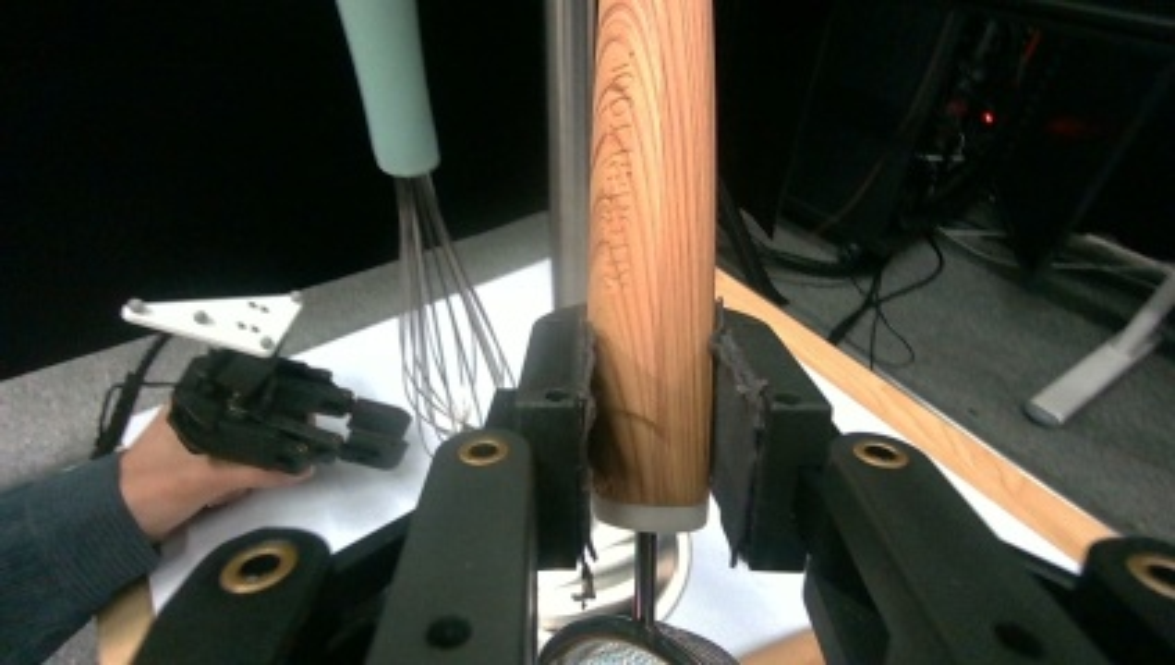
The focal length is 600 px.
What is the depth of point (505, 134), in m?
1.559
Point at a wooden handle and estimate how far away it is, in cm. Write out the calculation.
Position in the image: (649, 270)
Opposite edges: (591, 266), (713, 266)
Apparent span = 713 - 591 = 122 px
True span ≈ 2.1 cm
Distance from the camera = focal length × true span / apparent span = 600 × 2.1 / 122 = 10.3 cm
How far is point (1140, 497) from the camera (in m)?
1.136
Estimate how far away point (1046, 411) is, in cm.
125.0
